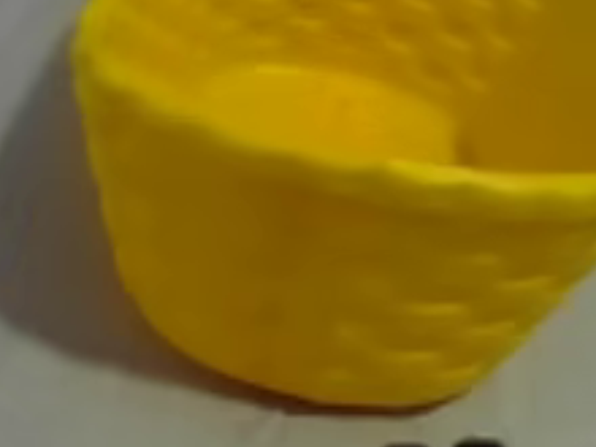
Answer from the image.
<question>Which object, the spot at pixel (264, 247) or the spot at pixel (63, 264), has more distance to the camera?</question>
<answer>As for the spot at pixel (264, 247) and the spot at pixel (63, 264), the farther away is the spot at pixel (63, 264).</answer>
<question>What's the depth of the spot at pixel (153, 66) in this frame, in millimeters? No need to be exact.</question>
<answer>Measured from the camera, the spot at pixel (153, 66) is 442 mm away.</answer>
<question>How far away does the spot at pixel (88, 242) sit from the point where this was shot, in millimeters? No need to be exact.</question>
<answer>The z-distance from the camera to the spot at pixel (88, 242) is 426 mm.</answer>
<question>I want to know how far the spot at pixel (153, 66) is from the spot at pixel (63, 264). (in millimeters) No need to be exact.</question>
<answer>The straight-line distance between the spot at pixel (153, 66) and the spot at pixel (63, 264) is 92 mm.</answer>
